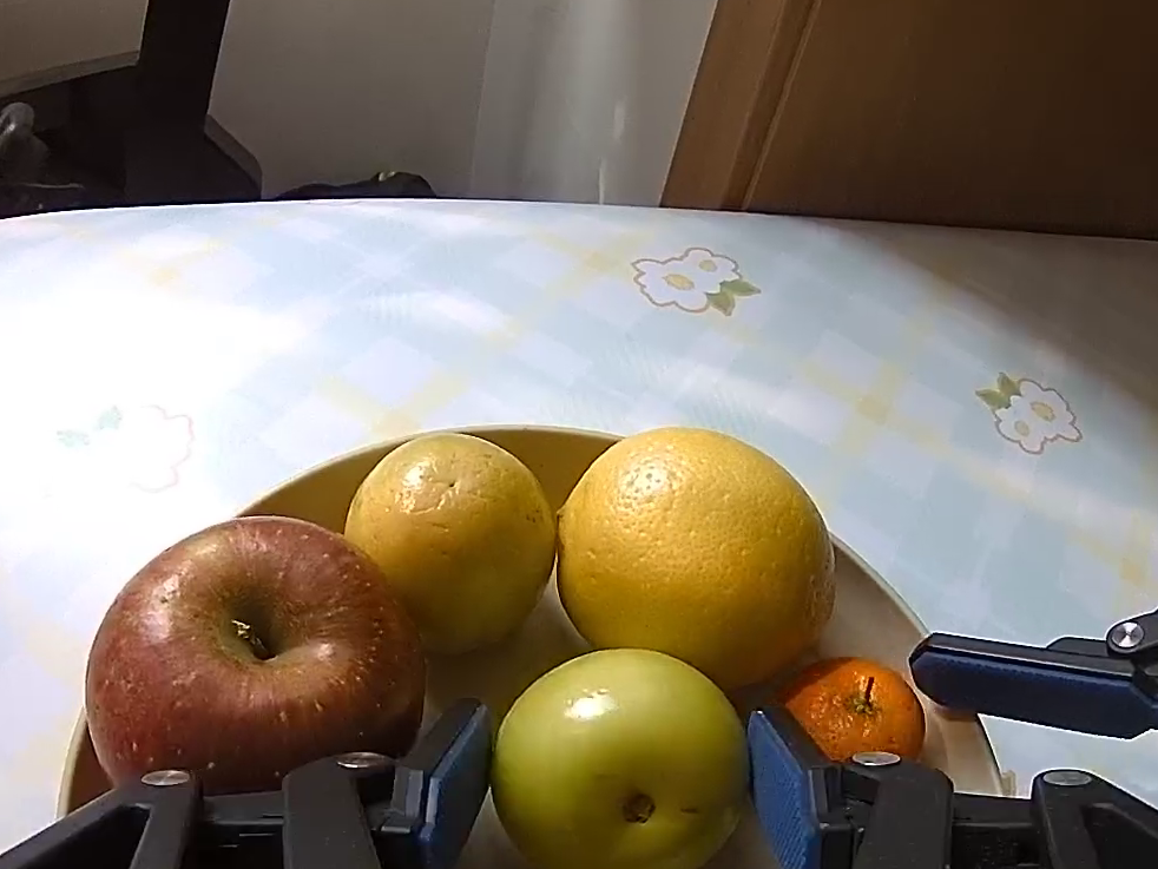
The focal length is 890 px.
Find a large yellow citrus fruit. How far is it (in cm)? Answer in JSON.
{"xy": [692, 546], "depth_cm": 17.0}
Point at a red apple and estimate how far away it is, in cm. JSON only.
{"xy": [261, 647], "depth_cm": 13.5}
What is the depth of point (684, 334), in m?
0.289
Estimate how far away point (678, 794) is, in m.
0.142
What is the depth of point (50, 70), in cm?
51.5
